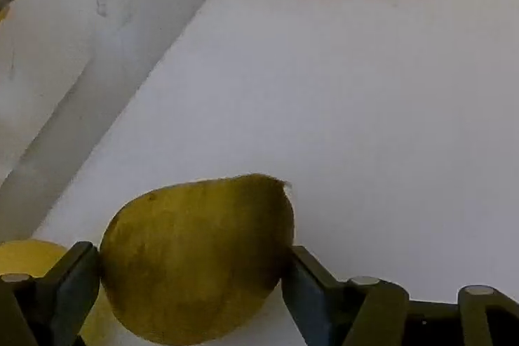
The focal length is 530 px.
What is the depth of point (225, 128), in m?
0.23
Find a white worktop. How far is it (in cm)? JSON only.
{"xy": [429, 106], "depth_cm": 18.1}
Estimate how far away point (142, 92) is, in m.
0.28
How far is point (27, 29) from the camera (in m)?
0.23
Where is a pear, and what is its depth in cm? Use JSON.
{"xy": [196, 258], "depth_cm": 12.0}
